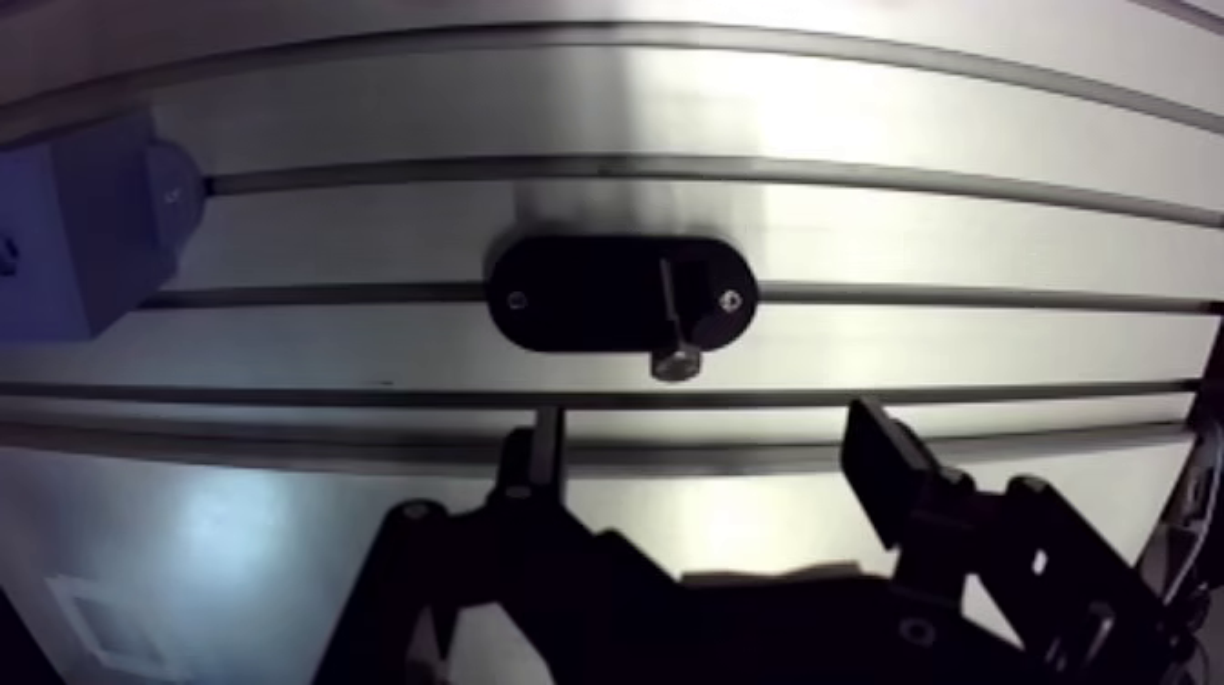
Query: Give me the longest visible dimension of the black holder. Answer in millimeters.
Result: approximately 103 mm
Query: I'm curious how wide the black holder is. Answer in millimeters.
Result: approximately 45 mm
Query: the block vs the table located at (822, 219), which is further away
Result: the table
